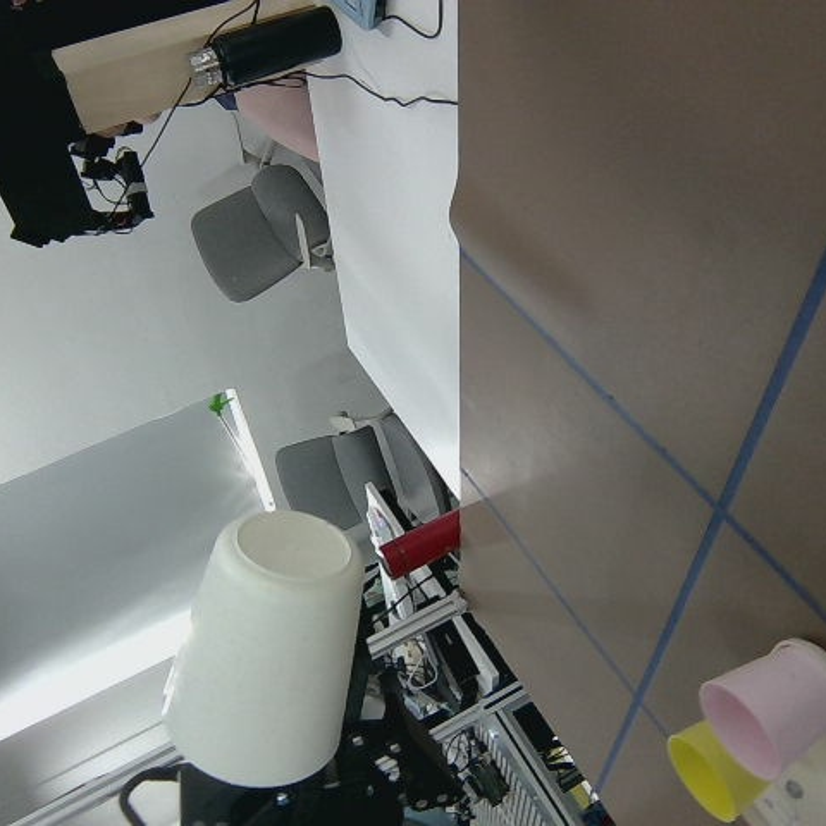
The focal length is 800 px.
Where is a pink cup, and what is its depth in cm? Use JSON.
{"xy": [771, 706], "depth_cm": 55.4}
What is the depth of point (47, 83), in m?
1.133
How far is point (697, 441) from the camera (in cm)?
62.6
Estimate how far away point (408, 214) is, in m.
1.240
